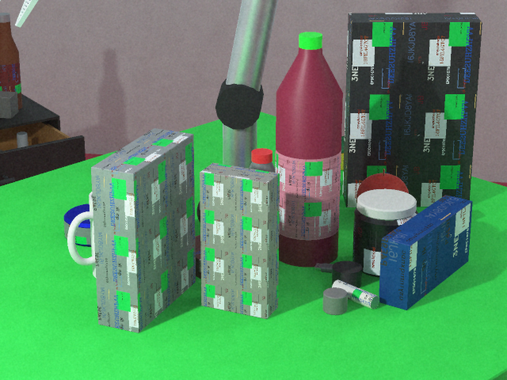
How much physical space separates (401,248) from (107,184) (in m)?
0.373

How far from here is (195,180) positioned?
200.1cm

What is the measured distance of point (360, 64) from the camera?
5.947 feet

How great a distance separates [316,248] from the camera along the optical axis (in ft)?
5.537

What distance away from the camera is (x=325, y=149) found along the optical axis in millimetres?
1639

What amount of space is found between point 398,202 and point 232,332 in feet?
0.982

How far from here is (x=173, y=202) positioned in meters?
1.552

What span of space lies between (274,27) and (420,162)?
96.84 inches

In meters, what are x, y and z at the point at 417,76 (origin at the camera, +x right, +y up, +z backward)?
(0.238, 0.165, -1.821)

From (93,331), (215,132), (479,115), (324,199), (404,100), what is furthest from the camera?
(479,115)

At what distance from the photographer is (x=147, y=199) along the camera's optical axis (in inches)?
58.47

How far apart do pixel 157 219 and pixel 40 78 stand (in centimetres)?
308.6

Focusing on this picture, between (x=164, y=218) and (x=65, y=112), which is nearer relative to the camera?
(x=164, y=218)

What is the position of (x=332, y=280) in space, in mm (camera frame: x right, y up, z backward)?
(103, -119, -1641)

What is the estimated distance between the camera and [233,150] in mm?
1876

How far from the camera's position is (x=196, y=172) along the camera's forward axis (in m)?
2.034

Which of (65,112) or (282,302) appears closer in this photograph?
(282,302)
